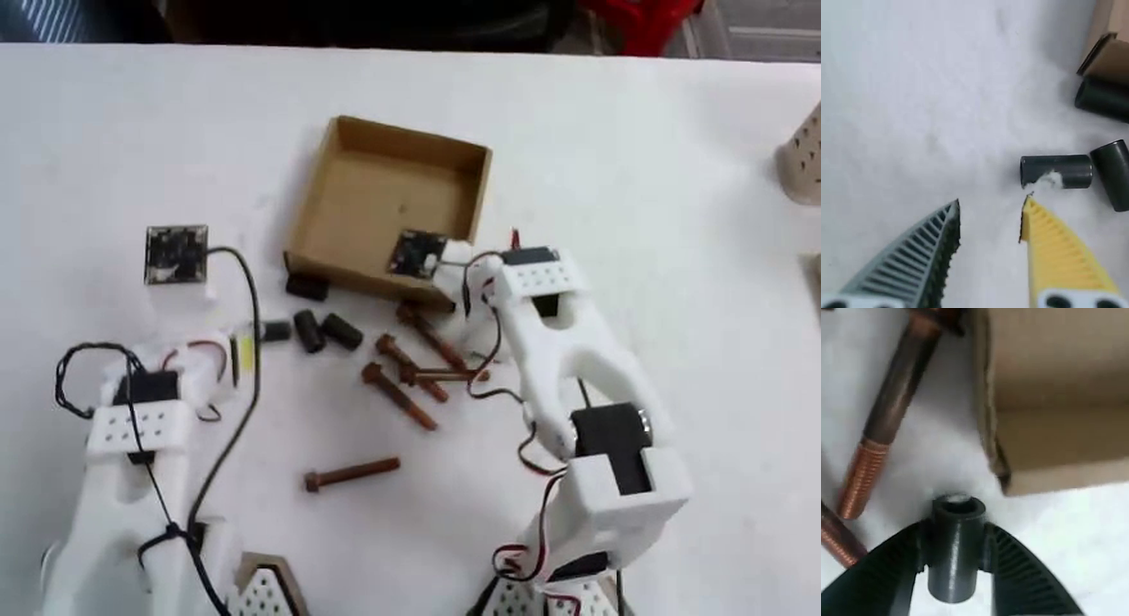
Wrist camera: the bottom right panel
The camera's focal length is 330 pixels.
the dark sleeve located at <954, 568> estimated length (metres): 0.04
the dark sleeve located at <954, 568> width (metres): 0.02
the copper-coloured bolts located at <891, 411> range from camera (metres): 0.10
